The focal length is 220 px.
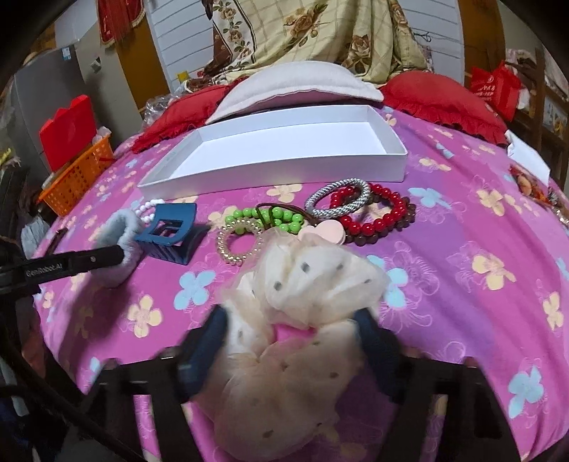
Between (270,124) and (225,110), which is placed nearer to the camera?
(270,124)

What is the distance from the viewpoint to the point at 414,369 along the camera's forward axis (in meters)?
0.06

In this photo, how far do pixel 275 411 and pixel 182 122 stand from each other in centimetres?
67.8

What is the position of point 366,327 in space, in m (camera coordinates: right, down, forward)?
(0.038, 0.035, 0.094)

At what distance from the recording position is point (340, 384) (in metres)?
0.09

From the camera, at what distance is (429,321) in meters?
0.11

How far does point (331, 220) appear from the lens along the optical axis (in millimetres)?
157

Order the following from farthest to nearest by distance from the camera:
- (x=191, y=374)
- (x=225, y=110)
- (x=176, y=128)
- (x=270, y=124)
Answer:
(x=176, y=128) → (x=225, y=110) → (x=270, y=124) → (x=191, y=374)

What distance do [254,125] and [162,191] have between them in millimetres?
215

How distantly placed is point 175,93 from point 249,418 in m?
1.26

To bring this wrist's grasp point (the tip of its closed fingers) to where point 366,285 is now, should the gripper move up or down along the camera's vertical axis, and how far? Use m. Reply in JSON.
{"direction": "up", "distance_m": 0.019}

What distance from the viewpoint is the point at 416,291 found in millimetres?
123

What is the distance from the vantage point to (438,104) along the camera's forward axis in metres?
0.30

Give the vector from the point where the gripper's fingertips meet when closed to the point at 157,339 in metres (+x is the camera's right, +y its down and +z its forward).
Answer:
(-0.097, 0.029, 0.004)

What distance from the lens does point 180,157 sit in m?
0.33

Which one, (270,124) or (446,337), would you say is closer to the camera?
(446,337)

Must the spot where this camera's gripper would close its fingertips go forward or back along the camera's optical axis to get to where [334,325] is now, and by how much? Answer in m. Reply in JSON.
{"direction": "back", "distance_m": 0.026}

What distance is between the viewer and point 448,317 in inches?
4.17

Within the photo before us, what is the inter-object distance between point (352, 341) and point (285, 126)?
368 mm

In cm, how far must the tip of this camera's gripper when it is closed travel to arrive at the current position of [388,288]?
6.6

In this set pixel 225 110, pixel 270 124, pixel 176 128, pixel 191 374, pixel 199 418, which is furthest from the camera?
pixel 176 128

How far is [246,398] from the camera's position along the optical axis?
7.8cm

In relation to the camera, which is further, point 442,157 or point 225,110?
point 225,110

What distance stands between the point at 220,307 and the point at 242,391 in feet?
0.15

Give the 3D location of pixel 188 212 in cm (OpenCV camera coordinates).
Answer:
(-8.7, -3.5, 17.8)

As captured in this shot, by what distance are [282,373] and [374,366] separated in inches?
1.64

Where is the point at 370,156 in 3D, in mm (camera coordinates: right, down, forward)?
(77, -89, 179)
